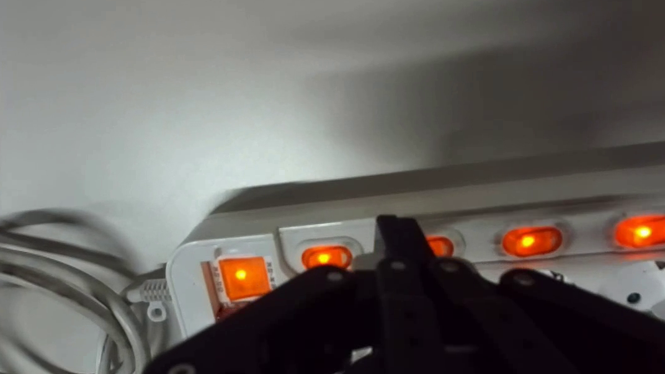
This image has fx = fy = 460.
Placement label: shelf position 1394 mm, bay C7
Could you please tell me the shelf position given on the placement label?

The shelf position on the label is 1394 mm.

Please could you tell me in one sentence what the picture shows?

It shows a dark gripper in front of a white power strip with glowing orange switches and a looped cable beside it.

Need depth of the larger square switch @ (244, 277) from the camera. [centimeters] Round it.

20

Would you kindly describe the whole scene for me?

A white power strip with several lit orange switches lies on a pale surface, with a coiled light-coloured cable at the left. A dark gripper reaches in from the bottom and hides part of the strip. The lighting is dim and parts of the picture are blurred.

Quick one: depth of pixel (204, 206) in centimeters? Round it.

24

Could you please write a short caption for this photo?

A white power strip with its orange switches glowing sits behind a dark gripper.

